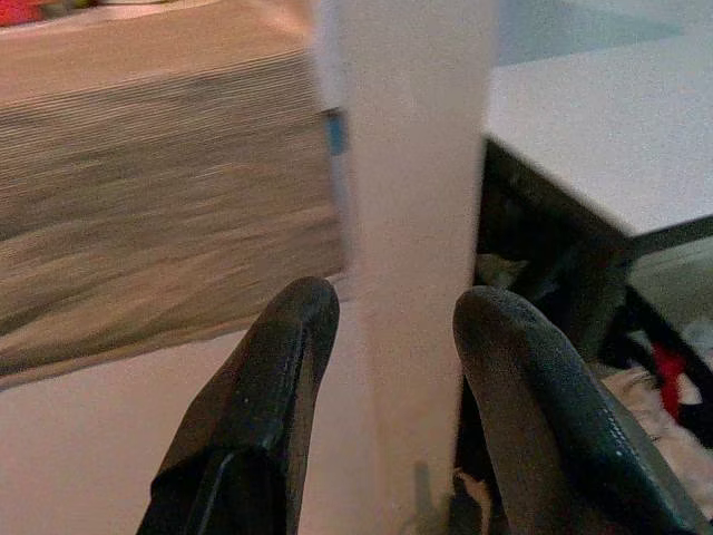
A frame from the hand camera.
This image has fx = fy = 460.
what is distance of point x=375, y=28 to the camera
A) 526 millimeters
B) 231 millimeters
C) 348 millimeters
D) 794 millimeters
B)
From this vantage point, how far off is point x=435, y=270?
A) 171 millimeters
B) 1611 millimeters
C) 361 millimeters
D) 762 millimeters
C)
Camera-to-point x=52, y=340 range?
A) 143 millimeters
B) 599 millimeters
C) 292 millimeters
C)
Out of point x=178, y=309 and point x=554, y=376, which is closer in?
A) point x=178, y=309
B) point x=554, y=376
B)
Please report the distance between the lens and point x=330, y=89.
A) 170 millimeters
B) 242 millimeters
B)
